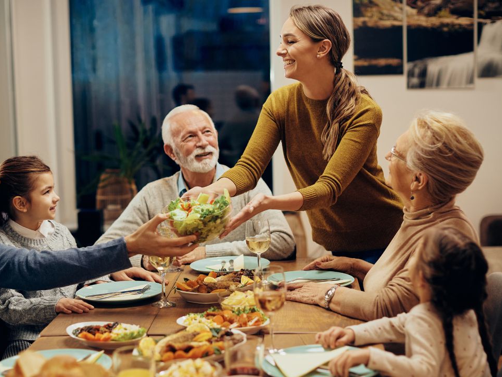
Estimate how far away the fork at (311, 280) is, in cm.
209.0
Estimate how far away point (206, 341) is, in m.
1.372
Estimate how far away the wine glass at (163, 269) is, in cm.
194.4
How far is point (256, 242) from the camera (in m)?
1.986
